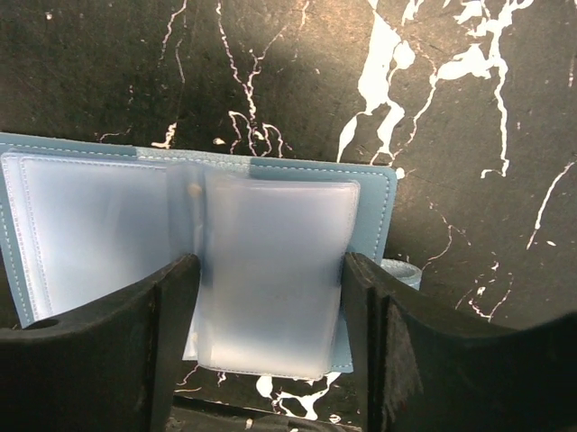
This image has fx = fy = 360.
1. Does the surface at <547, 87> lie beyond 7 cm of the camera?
Yes
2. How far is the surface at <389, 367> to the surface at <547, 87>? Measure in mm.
~120 mm
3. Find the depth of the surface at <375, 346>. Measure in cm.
~10 cm
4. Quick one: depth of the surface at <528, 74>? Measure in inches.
~5 in
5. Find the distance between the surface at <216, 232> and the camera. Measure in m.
~0.14 m
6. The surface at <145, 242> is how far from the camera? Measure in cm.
~14 cm
